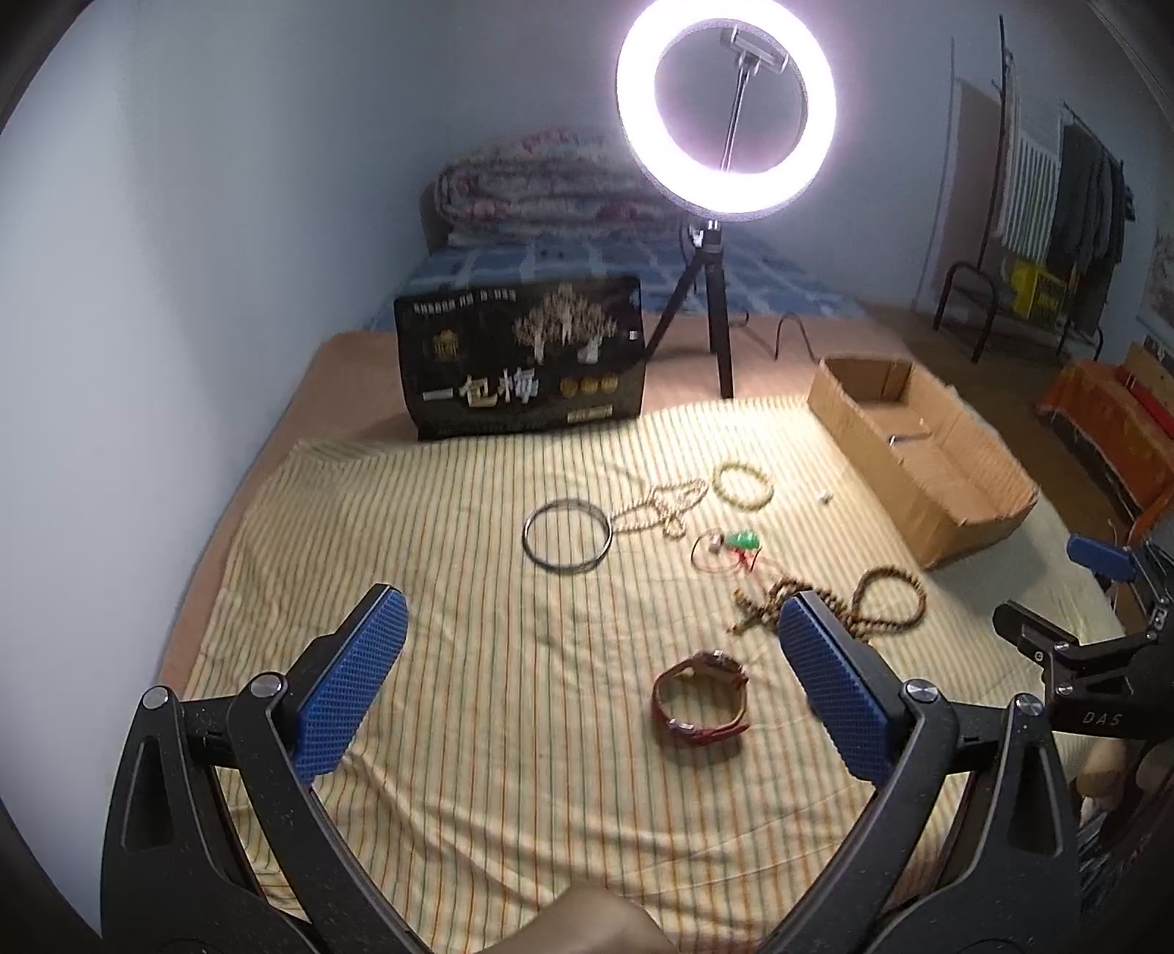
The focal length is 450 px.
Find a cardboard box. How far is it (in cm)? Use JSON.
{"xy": [947, 481], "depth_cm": 38.0}
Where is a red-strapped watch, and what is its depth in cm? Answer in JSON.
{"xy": [711, 664], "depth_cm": 25.0}
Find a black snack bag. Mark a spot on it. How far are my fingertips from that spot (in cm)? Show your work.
Where the fingertips would meet: at (587, 581), depth ~ 13.1 cm
Black snack bag: at (540, 356), depth ~ 42.0 cm
Forward = object depth - fingertip depth = 42.0 - 13.1 = 28.9 cm
Right of the fingertips ~ -4.5 cm
Down from the fingertips ~ -13.7 cm
Distance = sqrt(forward**2 + right**2 + down**2) = sqrt(28.9**2 + (-4.5)**2 + (-13.7)**2) = 32.3 cm
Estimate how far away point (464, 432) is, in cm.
44.0
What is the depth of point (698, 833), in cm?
18.5
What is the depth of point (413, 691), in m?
0.250
